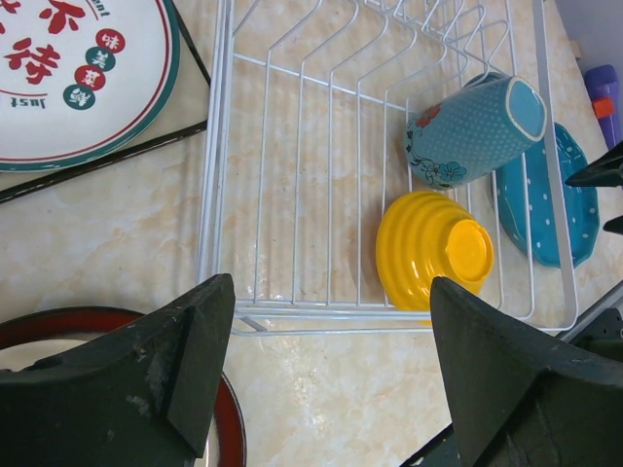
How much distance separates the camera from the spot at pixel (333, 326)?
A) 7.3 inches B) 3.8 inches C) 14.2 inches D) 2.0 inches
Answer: C
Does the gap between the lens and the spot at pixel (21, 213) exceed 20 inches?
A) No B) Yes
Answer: A
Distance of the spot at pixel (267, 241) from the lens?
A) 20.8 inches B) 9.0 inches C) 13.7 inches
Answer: C
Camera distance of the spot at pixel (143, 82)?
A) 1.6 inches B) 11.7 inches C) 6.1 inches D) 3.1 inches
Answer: B
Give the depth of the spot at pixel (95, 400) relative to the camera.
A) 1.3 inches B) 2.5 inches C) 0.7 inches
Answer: B
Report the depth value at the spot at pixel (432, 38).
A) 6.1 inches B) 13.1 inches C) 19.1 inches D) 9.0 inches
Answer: C
